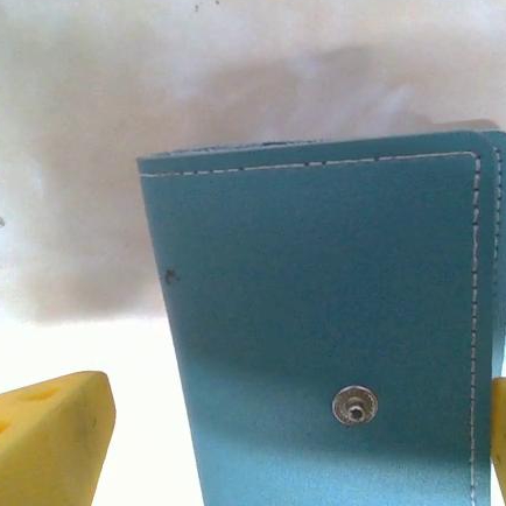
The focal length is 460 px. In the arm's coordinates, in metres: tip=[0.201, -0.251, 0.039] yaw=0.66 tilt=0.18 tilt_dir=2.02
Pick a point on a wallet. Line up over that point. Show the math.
Wallet: pixel (315, 274)
Where the gripper would land: (299, 397)
Offset right in the image ≈ 0.003 m
Offset up in the image ≈ 0.028 m
Image right, in the arm's axes = (cos(yaw), sin(yaw)) = (cos(0.66), sin(0.66)) = (0.790, 0.613)
Image up, in the arm's axes = (-sin(yaw), cos(yaw)) = (-0.613, 0.790)
Move = offset right × image right + offset up × image up = 0.003 × (0.790, 0.613) + 0.028 × (-0.613, 0.790) = (-0.015, 0.024) m
New position = tip + move = (0.201, -0.251) + (-0.015, 0.024) = (0.186, -0.227) m
Length of the move = √((-0.015)² + 0.024²) = 0.028 m
Lined up before the move (within 0.02 m)? 0.028 ≥ 0.02, so no
